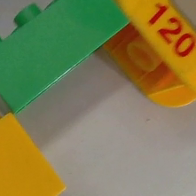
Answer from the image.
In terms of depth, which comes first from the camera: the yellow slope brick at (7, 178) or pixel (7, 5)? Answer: The yellow slope brick at (7, 178)
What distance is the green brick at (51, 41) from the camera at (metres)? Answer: 0.108 m
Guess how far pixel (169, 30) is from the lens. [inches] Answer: 4.7 in
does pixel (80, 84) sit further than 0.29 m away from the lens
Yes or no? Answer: No
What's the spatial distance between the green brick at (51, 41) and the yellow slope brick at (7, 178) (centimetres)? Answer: 4.4 cm
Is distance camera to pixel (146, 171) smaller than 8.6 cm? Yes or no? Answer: No
